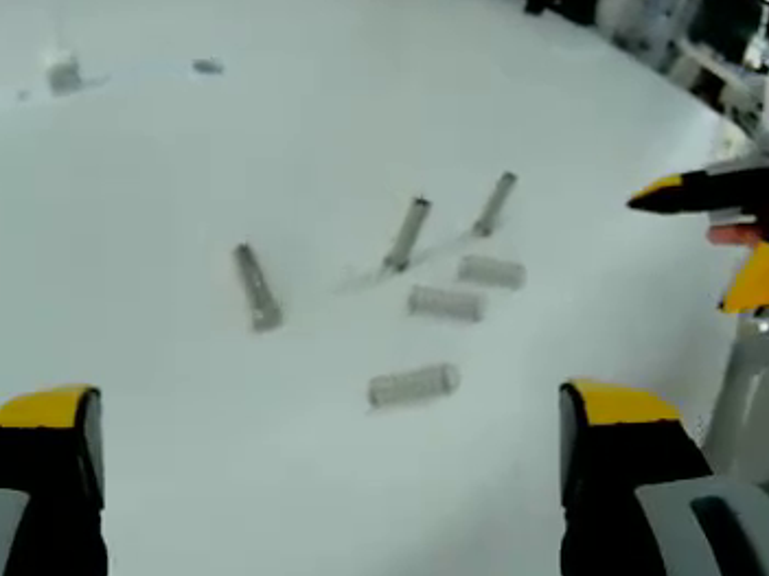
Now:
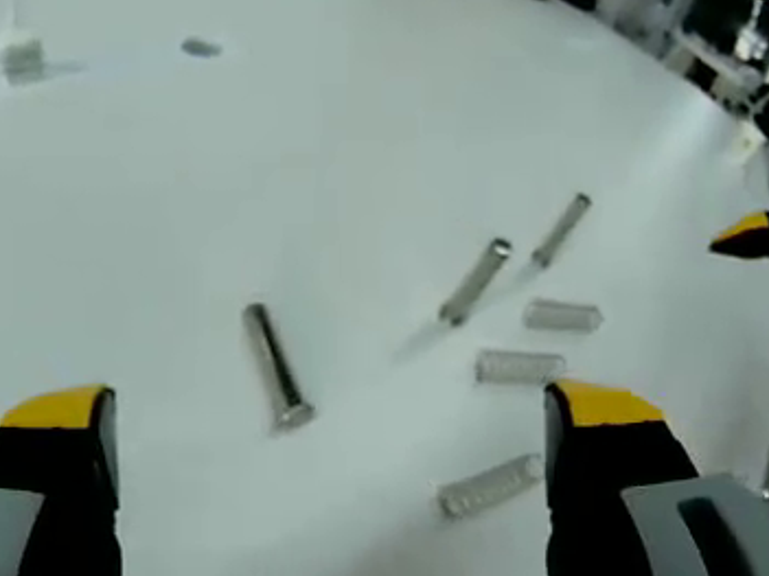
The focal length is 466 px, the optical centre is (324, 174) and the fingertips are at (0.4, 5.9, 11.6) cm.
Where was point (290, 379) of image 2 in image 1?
[263, 294]
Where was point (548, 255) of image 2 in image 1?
[488, 225]
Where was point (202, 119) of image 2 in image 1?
[211, 118]
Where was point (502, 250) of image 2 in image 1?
[422, 206]
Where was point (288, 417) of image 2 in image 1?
[261, 320]
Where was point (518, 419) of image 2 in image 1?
[442, 338]
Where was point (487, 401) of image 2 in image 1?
[418, 325]
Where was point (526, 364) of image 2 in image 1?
[452, 300]
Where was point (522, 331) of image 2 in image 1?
[455, 279]
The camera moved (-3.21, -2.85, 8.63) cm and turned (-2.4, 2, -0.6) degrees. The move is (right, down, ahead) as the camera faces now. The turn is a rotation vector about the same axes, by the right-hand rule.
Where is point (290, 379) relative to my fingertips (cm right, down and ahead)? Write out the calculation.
Match in image 1: (263, 294)
Lens distortion: too large to triangulate
Depth by eye ~ 18.1 cm
Right of the camera ~ -1.4 cm
Down from the camera ~ 8.6 cm
Offset = (right, down, depth) - fingertips = (-1.4, 8.6, 18.1) - (0.4, 5.9, 11.6) = (-1.8, 2.7, 6.5) cm
Between the fingers? no
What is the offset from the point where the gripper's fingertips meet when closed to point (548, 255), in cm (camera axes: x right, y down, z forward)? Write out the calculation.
Match in image 1: (488, 225)
Lens distortion: too large to triangulate
Depth by eye ~ 28.9 cm
Right of the camera ~ 15.4 cm
Down from the camera ~ 5.5 cm
Offset = (right, down, depth) - fingertips = (15.4, 5.5, 28.9) - (0.4, 5.9, 11.6) = (15.0, -0.4, 17.3) cm
Between the fingers? no
